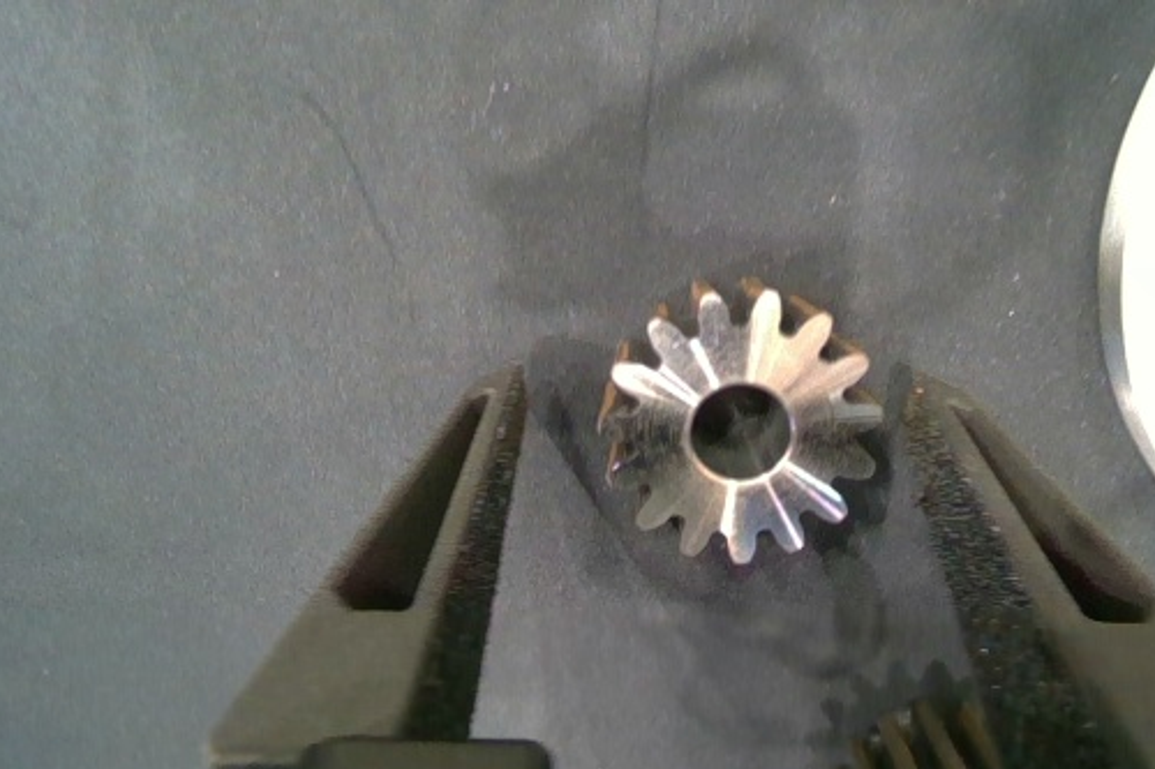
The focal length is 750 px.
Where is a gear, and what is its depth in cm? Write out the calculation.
Position in the image: (735, 419)
Endpoints: (606, 396), (856, 441)
Size in the image = √((856 − 606)² + (441 − 396)²) = 254 px
True size ≈ 4.2 cm
Distance from the camera = focal length × true size ÷ size in the image = 750 × 4.2 ÷ 254 = 12.4 cm
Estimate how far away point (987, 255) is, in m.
0.13
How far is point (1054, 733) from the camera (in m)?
0.07
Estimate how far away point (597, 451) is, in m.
0.14
